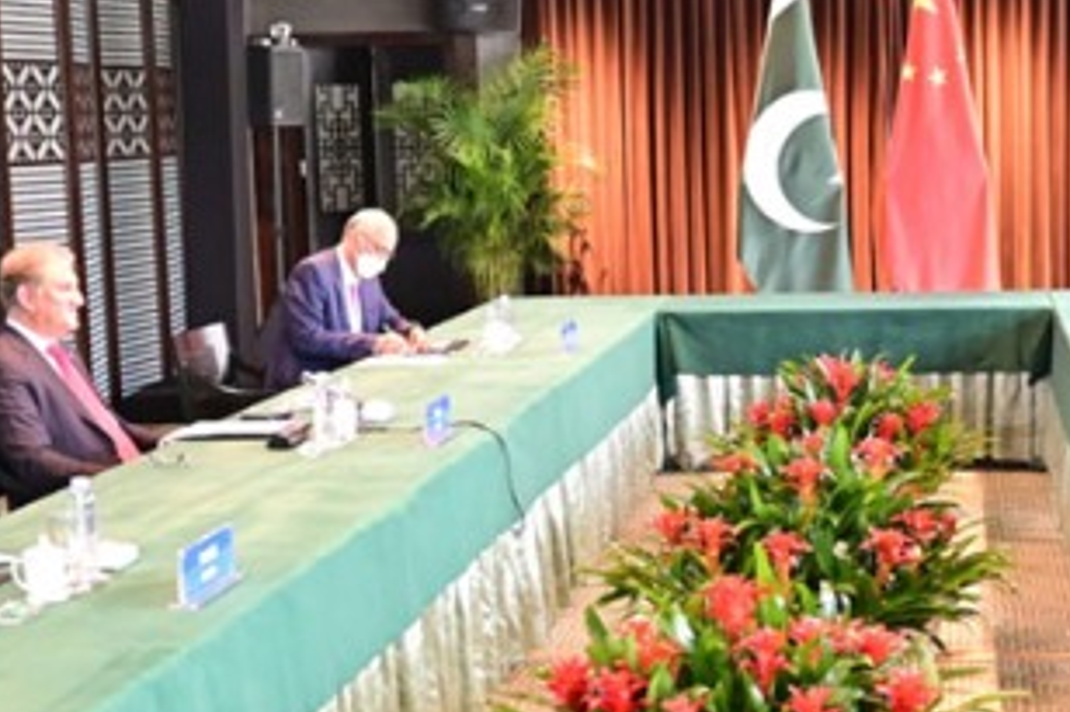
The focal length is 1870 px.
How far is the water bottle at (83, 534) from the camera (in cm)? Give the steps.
Opposite edges: (80, 477), (88, 590)
True size ≈ 17.1 cm
Apparent size = √((88 - 80)² + (590 - 477)²) = 113 px
Distance = focal length · true size / apparent size = 1870 · 17.1 / 113 = 283.0 cm
